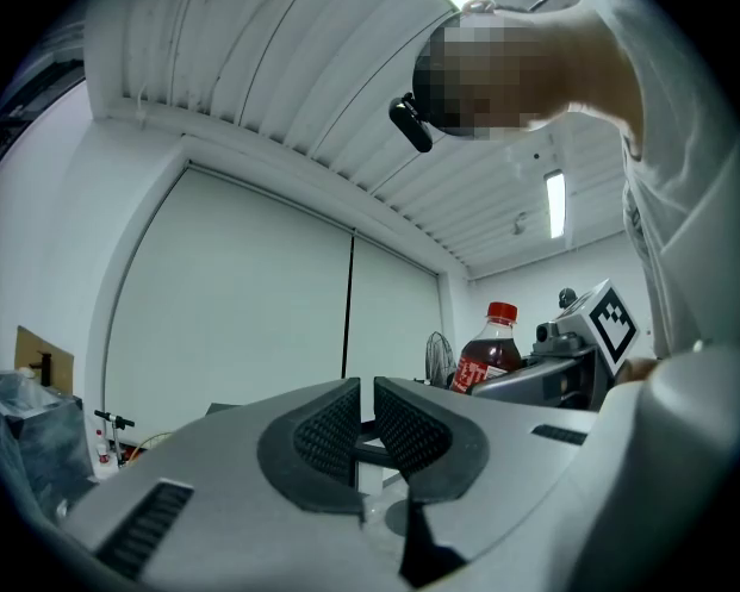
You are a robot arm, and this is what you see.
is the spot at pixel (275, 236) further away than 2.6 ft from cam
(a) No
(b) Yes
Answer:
b
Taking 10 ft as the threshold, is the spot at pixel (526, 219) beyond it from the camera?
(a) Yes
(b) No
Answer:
b
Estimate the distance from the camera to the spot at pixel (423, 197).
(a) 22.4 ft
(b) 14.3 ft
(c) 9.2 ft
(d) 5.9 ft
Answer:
d
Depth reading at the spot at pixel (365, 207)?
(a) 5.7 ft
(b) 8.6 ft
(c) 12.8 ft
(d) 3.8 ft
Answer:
a
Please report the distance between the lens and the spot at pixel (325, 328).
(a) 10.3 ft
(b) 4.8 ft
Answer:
b
